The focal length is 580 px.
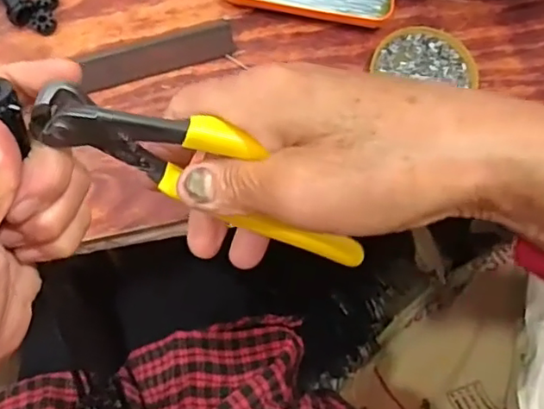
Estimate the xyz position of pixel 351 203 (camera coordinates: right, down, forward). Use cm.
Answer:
(2.5, -0.1, 19.1)

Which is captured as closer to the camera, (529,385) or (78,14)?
(78,14)

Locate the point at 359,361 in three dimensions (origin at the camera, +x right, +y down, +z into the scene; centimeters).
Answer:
(15.6, 28.5, 110.4)

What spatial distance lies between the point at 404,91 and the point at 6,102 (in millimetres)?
146

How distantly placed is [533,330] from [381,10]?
1.245 feet

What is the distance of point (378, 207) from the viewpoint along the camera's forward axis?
189 mm

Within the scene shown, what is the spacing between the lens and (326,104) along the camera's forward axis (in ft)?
0.64

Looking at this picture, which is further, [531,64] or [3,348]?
[531,64]

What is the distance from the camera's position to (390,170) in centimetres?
18.5

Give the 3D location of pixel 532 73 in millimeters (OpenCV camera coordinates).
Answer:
(217, -110, 505)

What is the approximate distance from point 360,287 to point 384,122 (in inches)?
39.91

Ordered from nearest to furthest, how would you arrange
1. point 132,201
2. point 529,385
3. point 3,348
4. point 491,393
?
point 3,348 → point 132,201 → point 529,385 → point 491,393

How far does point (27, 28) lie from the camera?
0.46m

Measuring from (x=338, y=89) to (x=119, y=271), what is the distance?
0.49 m

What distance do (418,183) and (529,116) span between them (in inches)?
1.51

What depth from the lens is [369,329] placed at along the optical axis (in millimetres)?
1146

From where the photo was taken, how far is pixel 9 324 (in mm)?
255

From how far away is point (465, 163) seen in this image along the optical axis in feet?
0.59

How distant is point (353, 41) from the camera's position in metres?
0.50

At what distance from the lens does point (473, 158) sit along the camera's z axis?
7.10 inches

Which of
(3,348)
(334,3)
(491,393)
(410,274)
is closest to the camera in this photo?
(3,348)

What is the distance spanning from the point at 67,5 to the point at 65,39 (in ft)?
0.11

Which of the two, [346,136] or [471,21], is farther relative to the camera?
[471,21]
